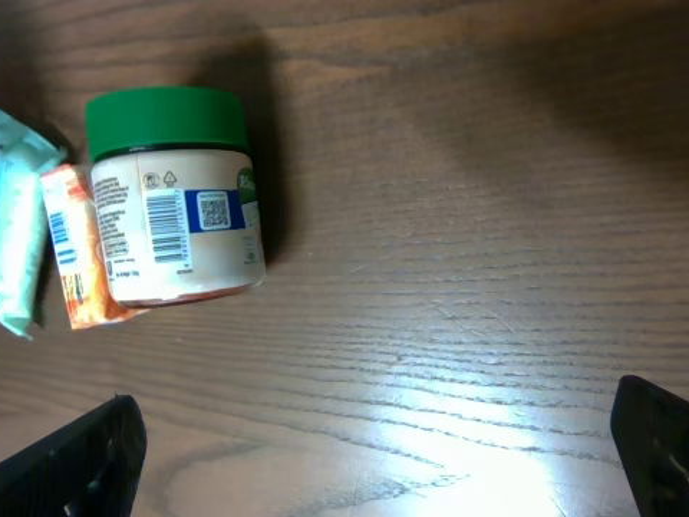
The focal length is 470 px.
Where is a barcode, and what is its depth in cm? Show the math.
Position in the image: (164, 206)
Endpoints: (163, 196), (172, 261)
Apparent size = √((172 - 163)² + (261 - 196)²) = 66 px
Physical size ≈ 2.5 cm
Depth = focal length × physical size / apparent size = 470 × 2.5 / 66 = 17.8 cm
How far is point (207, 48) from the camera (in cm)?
23.5
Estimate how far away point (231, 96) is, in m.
0.200
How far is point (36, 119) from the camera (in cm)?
28.4
